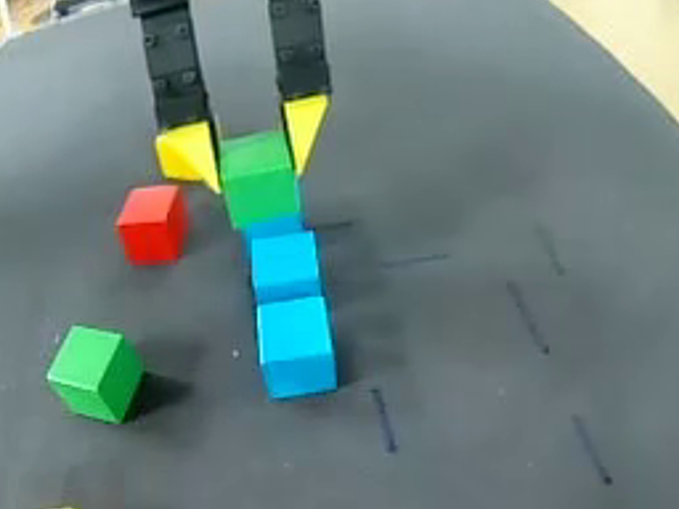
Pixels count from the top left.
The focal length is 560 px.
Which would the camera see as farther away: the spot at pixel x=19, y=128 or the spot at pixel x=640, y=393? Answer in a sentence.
Measured from the camera, the farther of the spot at pixel x=19, y=128 and the spot at pixel x=640, y=393 is the spot at pixel x=19, y=128.
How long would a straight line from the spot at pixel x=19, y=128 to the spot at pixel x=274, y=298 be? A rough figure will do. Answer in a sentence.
The actual distance between the spot at pixel x=19, y=128 and the spot at pixel x=274, y=298 is close to 35 cm.
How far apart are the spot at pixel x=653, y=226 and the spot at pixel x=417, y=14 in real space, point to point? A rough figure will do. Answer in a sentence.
A string stretched from the spot at pixel x=653, y=226 to the spot at pixel x=417, y=14 would measure 35 cm.
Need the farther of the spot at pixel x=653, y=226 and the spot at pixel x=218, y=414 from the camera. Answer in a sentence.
Of the spot at pixel x=653, y=226 and the spot at pixel x=218, y=414, the one farther from the camera is the spot at pixel x=653, y=226.
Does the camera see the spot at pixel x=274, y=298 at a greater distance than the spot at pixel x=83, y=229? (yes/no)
no
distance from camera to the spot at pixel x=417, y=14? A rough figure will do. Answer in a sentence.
The spot at pixel x=417, y=14 has a depth from the camera of 54 cm.
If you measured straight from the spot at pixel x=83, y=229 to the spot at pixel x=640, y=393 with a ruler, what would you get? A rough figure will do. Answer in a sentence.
Taking depth into account, the spot at pixel x=83, y=229 and the spot at pixel x=640, y=393 are 33 cm apart.
